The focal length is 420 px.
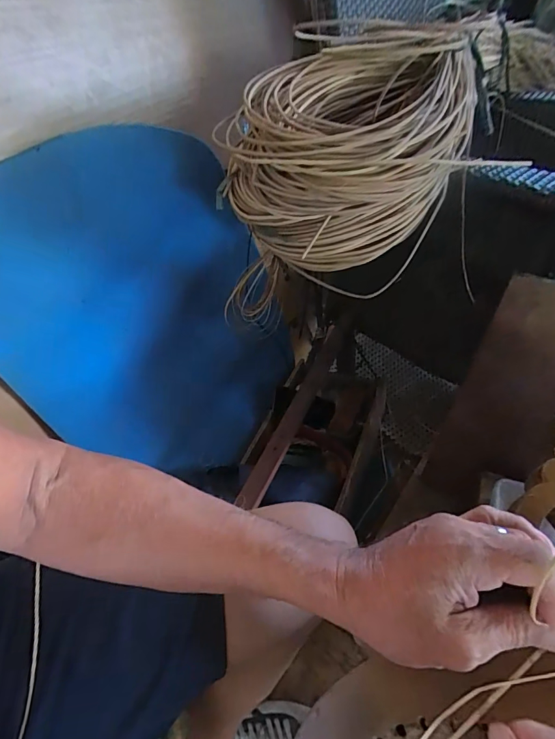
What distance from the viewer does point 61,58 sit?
1.961ft

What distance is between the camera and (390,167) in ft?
1.455

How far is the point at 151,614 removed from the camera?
375 millimetres

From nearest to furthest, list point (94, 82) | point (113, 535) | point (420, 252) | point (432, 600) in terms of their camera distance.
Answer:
point (432, 600) → point (113, 535) → point (94, 82) → point (420, 252)

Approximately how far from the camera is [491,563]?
0.225 meters

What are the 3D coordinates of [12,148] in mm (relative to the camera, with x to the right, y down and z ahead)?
(-363, -303, 573)

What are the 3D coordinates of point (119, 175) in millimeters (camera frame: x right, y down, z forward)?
(-256, -314, 678)

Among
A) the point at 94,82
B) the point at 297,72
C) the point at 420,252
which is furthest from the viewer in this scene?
the point at 420,252

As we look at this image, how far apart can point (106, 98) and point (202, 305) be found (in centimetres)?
38.0

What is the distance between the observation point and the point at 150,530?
0.936 ft

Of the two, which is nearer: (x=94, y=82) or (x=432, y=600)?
(x=432, y=600)

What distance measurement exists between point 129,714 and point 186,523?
0.219 m

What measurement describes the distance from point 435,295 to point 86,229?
2.170 feet

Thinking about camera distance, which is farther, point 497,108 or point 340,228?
point 497,108

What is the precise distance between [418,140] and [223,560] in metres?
0.456

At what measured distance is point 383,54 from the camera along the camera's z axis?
54.1cm

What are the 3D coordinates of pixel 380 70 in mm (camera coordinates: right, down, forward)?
(139, -404, 563)

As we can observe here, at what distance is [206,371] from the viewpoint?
37.08 inches

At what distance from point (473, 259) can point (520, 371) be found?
0.208 metres

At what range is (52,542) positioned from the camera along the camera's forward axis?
0.291m

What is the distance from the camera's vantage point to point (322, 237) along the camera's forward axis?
0.537m

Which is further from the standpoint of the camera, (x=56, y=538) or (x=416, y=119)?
(x=416, y=119)

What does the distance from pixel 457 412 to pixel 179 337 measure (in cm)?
59.5
